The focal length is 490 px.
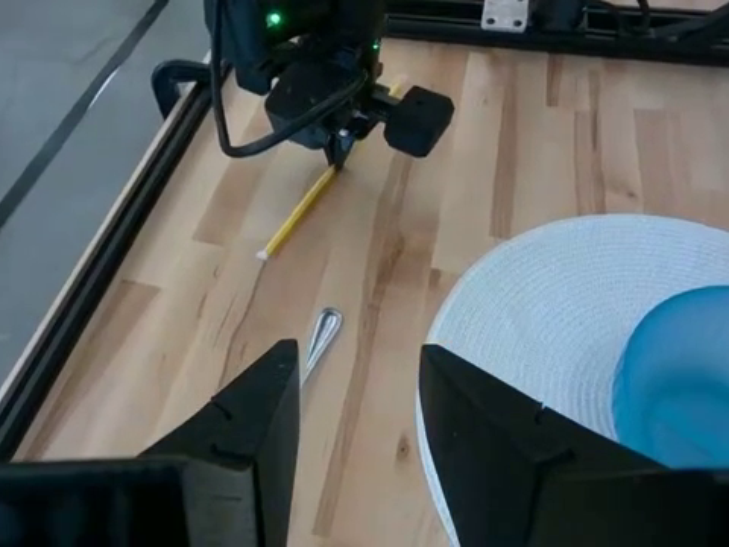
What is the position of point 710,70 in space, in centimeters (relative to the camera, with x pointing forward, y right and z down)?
(56.3, 37.0, -21.8)

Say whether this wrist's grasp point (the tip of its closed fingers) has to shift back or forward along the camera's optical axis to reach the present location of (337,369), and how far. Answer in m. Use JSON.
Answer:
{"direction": "forward", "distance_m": 0.267}

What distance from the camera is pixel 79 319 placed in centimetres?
39.1

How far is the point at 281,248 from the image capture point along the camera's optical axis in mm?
439

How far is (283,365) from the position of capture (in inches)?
3.55

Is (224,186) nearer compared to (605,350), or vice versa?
(605,350)

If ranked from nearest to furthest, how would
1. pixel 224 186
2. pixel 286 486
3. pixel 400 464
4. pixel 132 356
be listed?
pixel 286 486 → pixel 400 464 → pixel 132 356 → pixel 224 186

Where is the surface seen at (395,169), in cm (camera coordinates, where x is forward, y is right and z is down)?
(49.0, 2.9, -10.2)

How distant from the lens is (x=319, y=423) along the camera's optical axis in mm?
355

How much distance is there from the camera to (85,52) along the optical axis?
2.017 meters

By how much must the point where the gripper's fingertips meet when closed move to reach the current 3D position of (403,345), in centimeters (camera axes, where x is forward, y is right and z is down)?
(27.9, 2.9, 3.6)

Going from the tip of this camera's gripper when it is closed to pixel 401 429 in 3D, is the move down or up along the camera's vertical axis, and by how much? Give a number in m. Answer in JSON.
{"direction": "down", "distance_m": 0.091}

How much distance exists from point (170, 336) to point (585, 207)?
15.04 inches

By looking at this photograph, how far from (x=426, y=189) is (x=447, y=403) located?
1.323ft

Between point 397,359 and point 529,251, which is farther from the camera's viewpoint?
point 529,251

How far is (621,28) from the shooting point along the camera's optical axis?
1.876ft

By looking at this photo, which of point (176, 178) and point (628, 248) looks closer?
point (628, 248)

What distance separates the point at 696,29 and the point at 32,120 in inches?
82.22

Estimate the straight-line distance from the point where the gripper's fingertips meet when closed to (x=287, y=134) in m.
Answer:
0.282

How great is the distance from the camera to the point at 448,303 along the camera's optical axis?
406 millimetres

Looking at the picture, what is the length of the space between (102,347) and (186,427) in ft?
1.230

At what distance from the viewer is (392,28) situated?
1.968 feet

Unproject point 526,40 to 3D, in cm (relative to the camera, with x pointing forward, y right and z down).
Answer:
(58.4, 18.5, -26.9)

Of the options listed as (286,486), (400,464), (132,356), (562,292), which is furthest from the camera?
(562,292)

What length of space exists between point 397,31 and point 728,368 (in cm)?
48.1

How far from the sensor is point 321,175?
0.485 m

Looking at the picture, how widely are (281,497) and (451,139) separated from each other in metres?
0.475
